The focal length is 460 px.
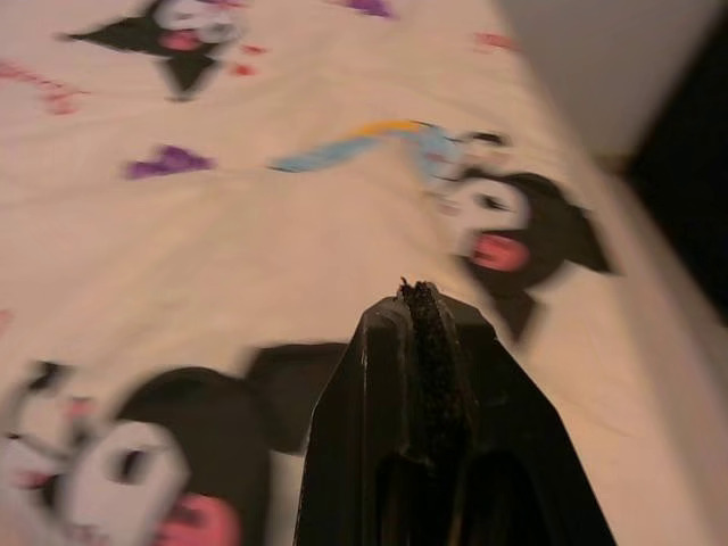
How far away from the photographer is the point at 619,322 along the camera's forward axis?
13.58 inches

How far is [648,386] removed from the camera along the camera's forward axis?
1.048 feet

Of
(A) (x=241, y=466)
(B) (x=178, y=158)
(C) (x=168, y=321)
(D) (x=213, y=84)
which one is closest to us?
(A) (x=241, y=466)

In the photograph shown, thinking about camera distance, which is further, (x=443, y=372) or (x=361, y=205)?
(x=361, y=205)

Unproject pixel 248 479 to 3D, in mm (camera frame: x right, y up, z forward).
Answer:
(-53, -98, 221)

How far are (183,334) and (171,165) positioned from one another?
23.7 cm

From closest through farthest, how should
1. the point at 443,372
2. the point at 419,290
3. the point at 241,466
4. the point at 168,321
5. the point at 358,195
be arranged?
the point at 443,372
the point at 419,290
the point at 241,466
the point at 168,321
the point at 358,195

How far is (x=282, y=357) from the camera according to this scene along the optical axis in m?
0.25

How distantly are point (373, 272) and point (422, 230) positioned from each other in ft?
0.15

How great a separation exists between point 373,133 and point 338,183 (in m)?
0.17

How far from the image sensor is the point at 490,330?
0.08 meters

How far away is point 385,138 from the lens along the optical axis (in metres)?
0.47

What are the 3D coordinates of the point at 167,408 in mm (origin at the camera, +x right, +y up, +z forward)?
(-101, -72, 246)

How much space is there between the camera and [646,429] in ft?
0.99

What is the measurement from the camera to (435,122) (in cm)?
48.1

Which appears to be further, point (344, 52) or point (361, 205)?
point (344, 52)

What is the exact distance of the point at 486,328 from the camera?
3.27 inches

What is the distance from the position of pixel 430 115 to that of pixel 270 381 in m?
0.35

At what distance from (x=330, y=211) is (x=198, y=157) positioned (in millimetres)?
209

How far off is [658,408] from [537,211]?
17.8cm

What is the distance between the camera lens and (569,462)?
63 millimetres

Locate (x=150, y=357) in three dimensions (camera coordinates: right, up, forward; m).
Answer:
(-0.119, -0.049, 0.265)

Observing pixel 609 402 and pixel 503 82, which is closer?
pixel 609 402
